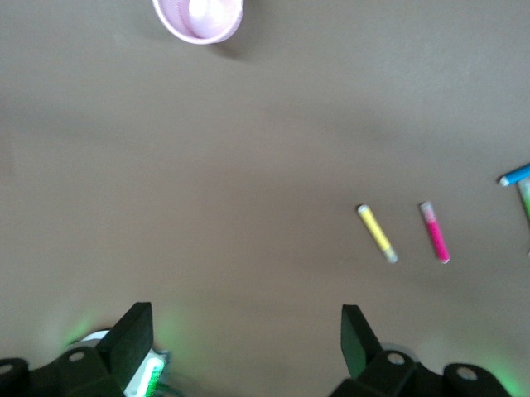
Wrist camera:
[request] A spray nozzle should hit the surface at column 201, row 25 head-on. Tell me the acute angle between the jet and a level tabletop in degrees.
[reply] 86°.
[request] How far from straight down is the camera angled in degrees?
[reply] 25°.
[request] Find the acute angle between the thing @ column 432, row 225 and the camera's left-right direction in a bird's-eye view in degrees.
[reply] 61°.
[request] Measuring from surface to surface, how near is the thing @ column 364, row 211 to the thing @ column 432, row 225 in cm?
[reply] 6.6 centimetres.
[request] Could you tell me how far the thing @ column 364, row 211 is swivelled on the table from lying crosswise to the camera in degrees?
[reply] 56°.
